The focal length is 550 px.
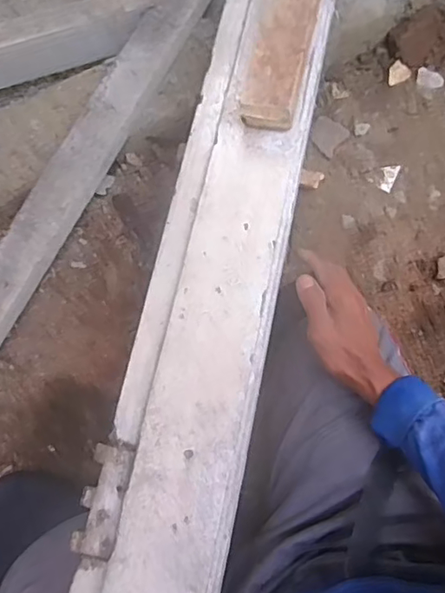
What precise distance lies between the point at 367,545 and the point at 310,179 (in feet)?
1.583

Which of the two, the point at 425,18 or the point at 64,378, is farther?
the point at 425,18

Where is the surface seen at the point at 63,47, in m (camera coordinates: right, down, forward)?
(-0.223, -0.349, 0.783)

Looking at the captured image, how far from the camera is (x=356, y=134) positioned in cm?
84.7

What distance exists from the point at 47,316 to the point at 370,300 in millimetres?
468

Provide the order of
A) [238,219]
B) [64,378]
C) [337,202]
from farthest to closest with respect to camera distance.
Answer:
[337,202] → [64,378] → [238,219]

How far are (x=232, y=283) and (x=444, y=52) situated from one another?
22.11 inches

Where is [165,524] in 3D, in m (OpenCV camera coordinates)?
(-0.053, 0.210, 0.496)

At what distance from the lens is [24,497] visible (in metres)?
0.705

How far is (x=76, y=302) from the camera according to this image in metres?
0.744

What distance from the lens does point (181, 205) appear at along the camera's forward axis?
24.23 inches

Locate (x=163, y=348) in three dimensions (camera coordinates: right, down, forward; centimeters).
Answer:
(-6.0, 5.4, 55.7)

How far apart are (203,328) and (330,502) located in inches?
9.25

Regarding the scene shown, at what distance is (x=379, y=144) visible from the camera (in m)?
0.844

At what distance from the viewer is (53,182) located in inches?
27.16

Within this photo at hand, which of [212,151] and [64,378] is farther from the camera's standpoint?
[64,378]

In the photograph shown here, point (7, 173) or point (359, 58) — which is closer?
point (7, 173)

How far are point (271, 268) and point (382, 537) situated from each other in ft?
0.978

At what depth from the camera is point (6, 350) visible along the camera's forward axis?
2.315 feet

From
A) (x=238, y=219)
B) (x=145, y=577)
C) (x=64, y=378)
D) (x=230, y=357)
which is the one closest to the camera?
(x=145, y=577)

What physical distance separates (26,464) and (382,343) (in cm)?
49.0

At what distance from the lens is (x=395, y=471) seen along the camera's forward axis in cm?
57.5

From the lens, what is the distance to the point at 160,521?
497 mm
